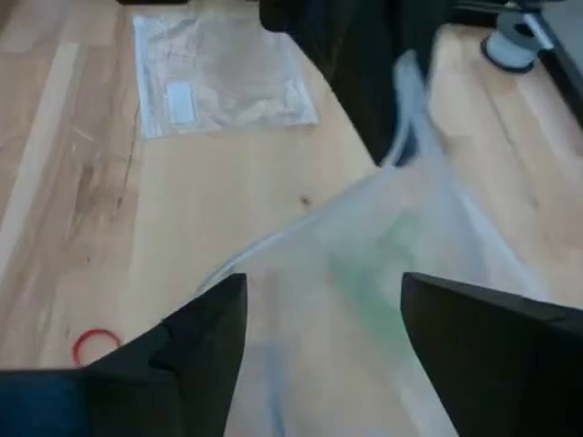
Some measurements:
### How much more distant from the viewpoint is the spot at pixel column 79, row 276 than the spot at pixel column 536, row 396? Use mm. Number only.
195

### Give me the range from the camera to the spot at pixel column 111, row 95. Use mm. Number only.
339

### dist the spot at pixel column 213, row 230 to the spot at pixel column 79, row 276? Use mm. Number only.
93

